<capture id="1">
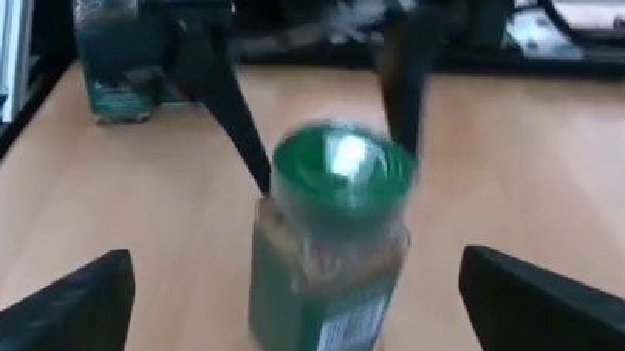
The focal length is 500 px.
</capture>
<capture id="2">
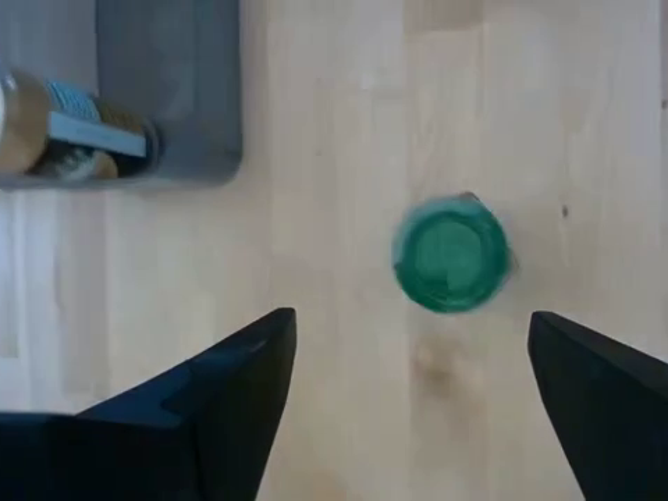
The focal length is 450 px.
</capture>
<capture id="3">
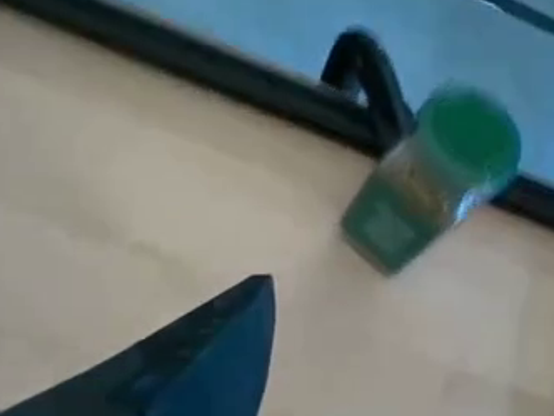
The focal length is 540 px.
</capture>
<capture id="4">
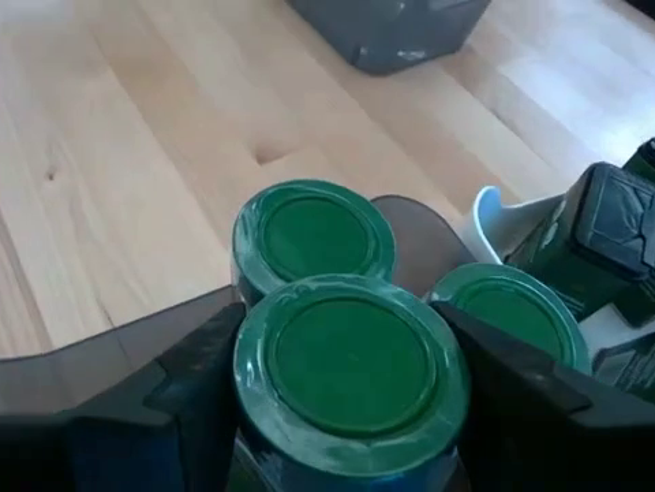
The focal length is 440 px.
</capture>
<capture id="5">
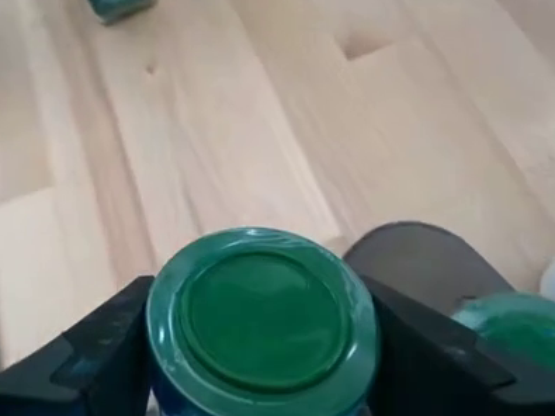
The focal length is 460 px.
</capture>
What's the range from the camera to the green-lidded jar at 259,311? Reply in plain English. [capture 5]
That's 0.082 m.
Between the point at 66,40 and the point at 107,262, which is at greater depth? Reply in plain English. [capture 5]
The point at 66,40 is further.
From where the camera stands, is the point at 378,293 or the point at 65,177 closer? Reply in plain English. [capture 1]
Looks like the point at 378,293.
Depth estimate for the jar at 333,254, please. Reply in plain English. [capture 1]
0.164 m.
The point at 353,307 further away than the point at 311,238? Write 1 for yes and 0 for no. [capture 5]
0
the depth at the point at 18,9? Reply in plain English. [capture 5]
It's about 0.305 m away.
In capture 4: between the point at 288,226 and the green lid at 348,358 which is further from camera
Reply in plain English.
The more distant is the point at 288,226.
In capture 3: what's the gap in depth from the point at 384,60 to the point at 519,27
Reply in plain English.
By about 1.310 m.
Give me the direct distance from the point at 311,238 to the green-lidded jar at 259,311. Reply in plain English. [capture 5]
Close to 0.153 m.
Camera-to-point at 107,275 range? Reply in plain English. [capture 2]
Maybe 0.347 m.
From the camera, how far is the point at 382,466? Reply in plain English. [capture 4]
Its depth is about 0.070 m.
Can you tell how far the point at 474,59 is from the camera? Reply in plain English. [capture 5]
Roughly 0.270 m from the viewpoint.
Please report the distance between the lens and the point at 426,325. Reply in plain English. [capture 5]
Maybe 0.081 m.
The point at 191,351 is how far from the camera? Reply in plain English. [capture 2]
Its depth is about 0.326 m.
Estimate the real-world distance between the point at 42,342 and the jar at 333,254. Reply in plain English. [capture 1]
I get 0.109 m.
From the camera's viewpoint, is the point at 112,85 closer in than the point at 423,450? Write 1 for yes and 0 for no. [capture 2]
0
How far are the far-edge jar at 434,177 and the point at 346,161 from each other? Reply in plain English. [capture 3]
About 0.116 m apart.
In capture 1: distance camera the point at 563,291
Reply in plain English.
0.088 m.
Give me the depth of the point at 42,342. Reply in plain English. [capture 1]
The point at 42,342 sits about 0.063 m away.
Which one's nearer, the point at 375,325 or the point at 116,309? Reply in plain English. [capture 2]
Closer: the point at 375,325
